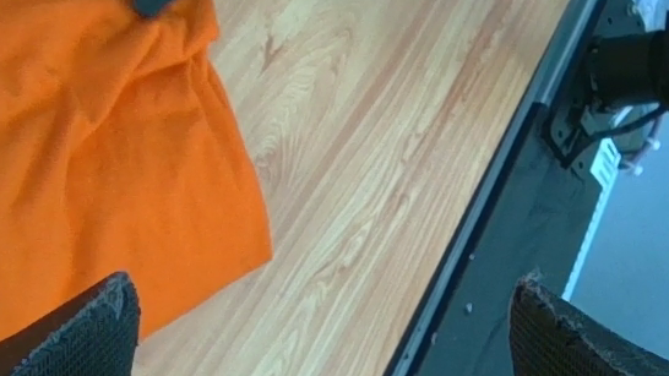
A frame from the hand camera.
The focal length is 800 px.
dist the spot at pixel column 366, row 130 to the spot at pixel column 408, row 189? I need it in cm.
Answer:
~5.6 centimetres
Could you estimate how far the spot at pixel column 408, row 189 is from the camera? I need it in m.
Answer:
~0.560 metres
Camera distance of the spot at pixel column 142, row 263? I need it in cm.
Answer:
~38.8 centimetres
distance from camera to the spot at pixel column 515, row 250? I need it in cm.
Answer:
~63.6 centimetres
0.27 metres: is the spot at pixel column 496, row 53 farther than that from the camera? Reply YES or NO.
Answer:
YES
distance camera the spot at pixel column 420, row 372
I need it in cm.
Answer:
~55.8 centimetres
